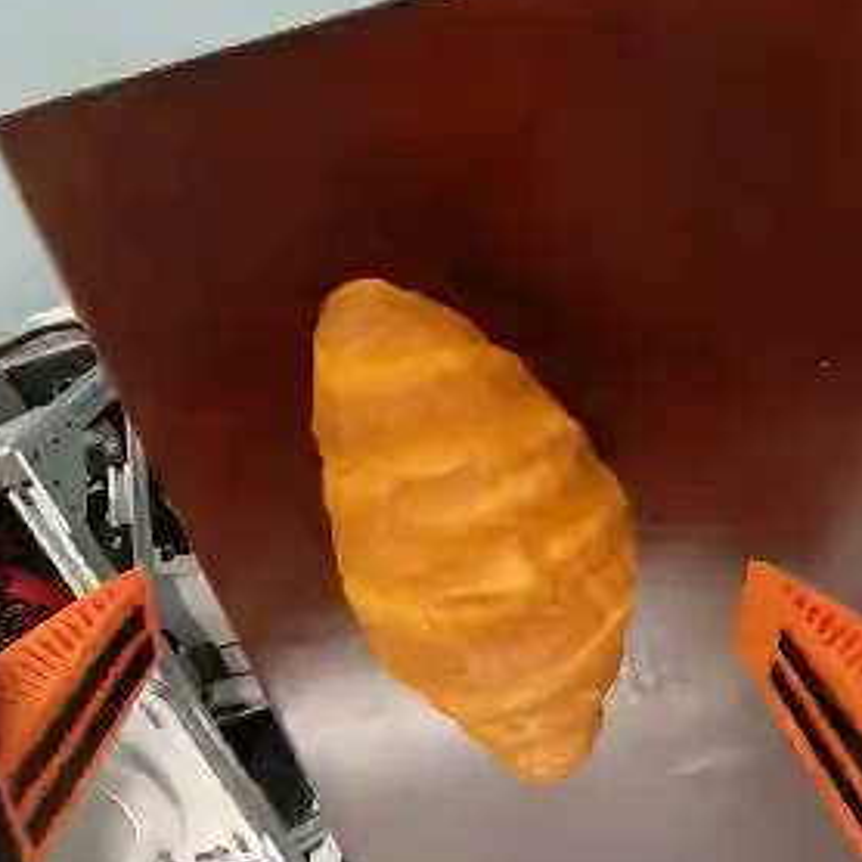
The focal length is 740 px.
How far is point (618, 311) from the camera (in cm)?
17.4
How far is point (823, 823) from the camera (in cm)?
25.6
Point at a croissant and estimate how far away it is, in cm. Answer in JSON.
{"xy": [475, 513], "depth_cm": 15.2}
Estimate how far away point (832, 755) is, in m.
0.14
